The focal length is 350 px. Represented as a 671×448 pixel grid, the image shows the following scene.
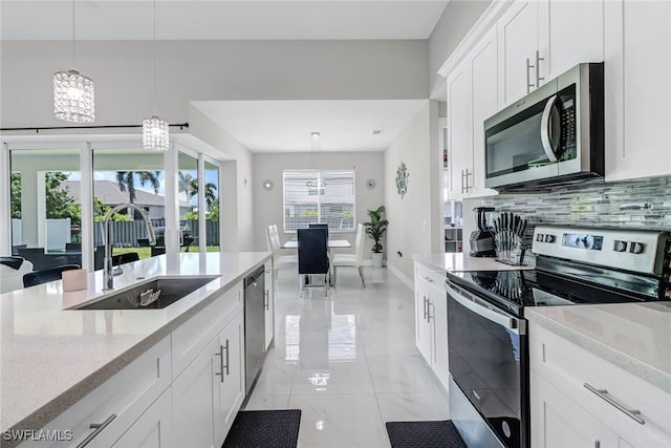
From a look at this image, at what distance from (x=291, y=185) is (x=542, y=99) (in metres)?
7.13

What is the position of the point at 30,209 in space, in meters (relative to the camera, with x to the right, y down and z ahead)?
(-4.01, -0.19, 4.61)

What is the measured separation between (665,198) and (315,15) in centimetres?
355

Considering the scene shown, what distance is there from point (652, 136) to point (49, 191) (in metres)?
5.95

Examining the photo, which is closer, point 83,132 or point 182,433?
point 182,433

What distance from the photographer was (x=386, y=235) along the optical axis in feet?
26.0

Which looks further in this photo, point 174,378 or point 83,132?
point 83,132

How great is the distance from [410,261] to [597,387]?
4.86m

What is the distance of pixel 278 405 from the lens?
7.23ft

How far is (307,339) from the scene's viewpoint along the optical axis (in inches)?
132

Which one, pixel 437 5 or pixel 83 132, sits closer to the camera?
pixel 437 5

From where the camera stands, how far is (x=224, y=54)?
428 centimetres

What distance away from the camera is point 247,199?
769 cm

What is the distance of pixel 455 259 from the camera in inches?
94.2

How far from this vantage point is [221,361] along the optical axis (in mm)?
1643

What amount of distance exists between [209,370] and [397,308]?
10.5 ft

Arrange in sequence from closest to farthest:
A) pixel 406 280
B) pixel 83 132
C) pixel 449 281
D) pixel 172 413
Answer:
pixel 172 413, pixel 449 281, pixel 83 132, pixel 406 280

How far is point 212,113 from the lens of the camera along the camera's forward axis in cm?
486

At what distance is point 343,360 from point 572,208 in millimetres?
1965

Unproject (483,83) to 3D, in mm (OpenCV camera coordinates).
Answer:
(955, -905, 2254)

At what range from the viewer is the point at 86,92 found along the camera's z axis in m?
2.12

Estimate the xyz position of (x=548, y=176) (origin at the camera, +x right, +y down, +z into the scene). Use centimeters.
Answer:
(91, -20, 150)

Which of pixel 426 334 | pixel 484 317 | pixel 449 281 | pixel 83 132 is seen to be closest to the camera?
pixel 484 317
